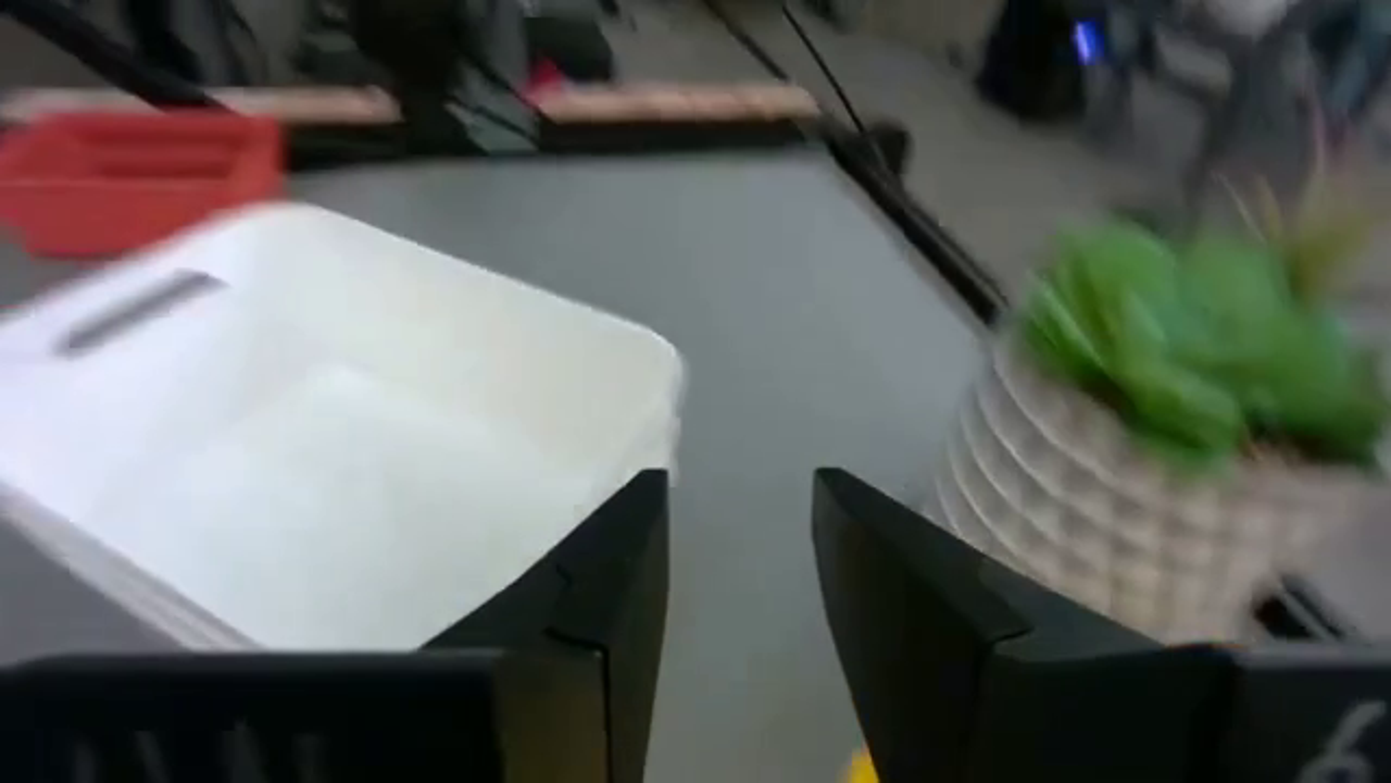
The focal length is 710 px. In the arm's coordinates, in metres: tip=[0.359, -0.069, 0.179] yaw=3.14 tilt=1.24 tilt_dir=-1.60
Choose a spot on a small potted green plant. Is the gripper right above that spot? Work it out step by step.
Small potted green plant: pixel (1176, 414)
Going straight down, the gripper lands: below the image
Gap right in the image ≈ 0.139 m
Gap up in the image ≈ 0.086 m
Image right, in the arm's axes = (cos(yaw), sin(yaw)) = (cos(3.14), sin(3.14)) = (-1.000, 0.002)
Image up, in the arm's axes = (-sin(yaw), cos(yaw)) = (-0.002, -1.000)
Move = gap right × image right + gap up × image up = 0.139 × (-1.000, 0.002) + 0.086 × (-0.002, -1.000) = (-0.139, -0.086) m
Goal = tip + move = (0.359, -0.069) + (-0.139, -0.086) = (0.220, -0.155) m
Distance to move = √((-0.139)² + (-0.086)²) = 0.163 m
Lined up (within 0.02 m)? 0.163 ≥ 0.02, so no
